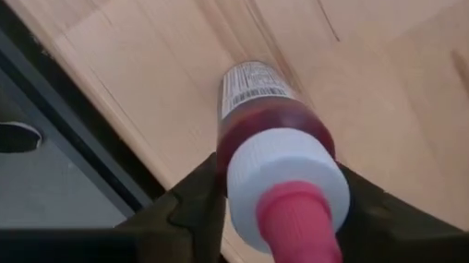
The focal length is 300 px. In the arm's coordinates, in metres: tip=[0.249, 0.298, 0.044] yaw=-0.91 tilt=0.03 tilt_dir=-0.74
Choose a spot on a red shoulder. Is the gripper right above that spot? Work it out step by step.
Red shoulder: pixel (225, 158)
Where the gripper would land: (262, 111)
Error right in the picture ≈ -0.016 m
Error up in the picture ≈ 0.015 m, ignoring height (the point only appears below the landing spot because of the viewpoint)
Picture right, in the arm's axes = (cos(yaw), sin(yaw)) = (cos(-0.91), sin(-0.91)) = (0.614, -0.790)
Picture up, in the arm's axes = (-sin(yaw), cos(yaw)) = (0.790, 0.614)
Move = error right × picture right + error up × picture up = -0.016 × (0.614, -0.790) + 0.015 × (0.790, 0.614) = (0.002, 0.022) m
Target = tip + move = (0.249, 0.298) + (0.002, 0.022) = (0.251, 0.320) m
Distance to move = √(0.002² + 0.022²) = 0.022 m
Lined up (within 0.02 m)? 0.022 ≥ 0.02, so no
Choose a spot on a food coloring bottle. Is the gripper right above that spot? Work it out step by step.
Food coloring bottle: pixel (269, 123)
Where the gripper would land: (262, 111)
Error right in the picture ≈ -0.005 m, ignoring height (the point only appears right of the landing spot because of the viewpoint)
Error up in the picture ≈ 0.024 m, ignoring height (the point only appears below the landing spot because of the viewpoint)
Picture right, in the arm's axes = (cos(yaw), sin(yaw)) = (cos(-0.91), sin(-0.91)) = (0.614, -0.790)
Picture up, in the arm's axes = (-sin(yaw), cos(yaw)) = (0.790, 0.614)
Move = error right × picture right + error up × picture up = -0.005 × (0.614, -0.790) + 0.024 × (0.790, 0.614) = (0.016, 0.019) m
Target = tip + move = (0.249, 0.298) + (0.016, 0.019) = (0.265, 0.317) m
Distance to move = √(0.016² + 0.019²) = 0.025 m
Lined up (within 0.02 m)? 0.025 ≥ 0.02, so no
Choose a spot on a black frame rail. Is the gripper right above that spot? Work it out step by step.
Black frame rail: pixel (61, 123)
Where the gripper would land: (262, 111)
Error right in the picture ≈ -0.108 m
Error up in the picture ≈ -0.005 m
Picture right, in the arm's axes = (cos(yaw), sin(yaw)) = (cos(-0.91), sin(-0.91)) = (0.614, -0.790)
Picture up, in the arm's axes = (-sin(yaw), cos(yaw)) = (0.790, 0.614)
Move = error right × picture right + error up × picture up = -0.108 × (0.614, -0.790) + (-0.005) × (0.790, 0.614) = (-0.070, 0.082) m
Target = tip + move = (0.249, 0.298) + (-0.070, 0.082) = (0.179, 0.380) m
Distance to move = √((-0.070)² + 0.082²) = 0.108 m
Lined up (within 0.02 m)? 0.108 ≥ 0.02, so no
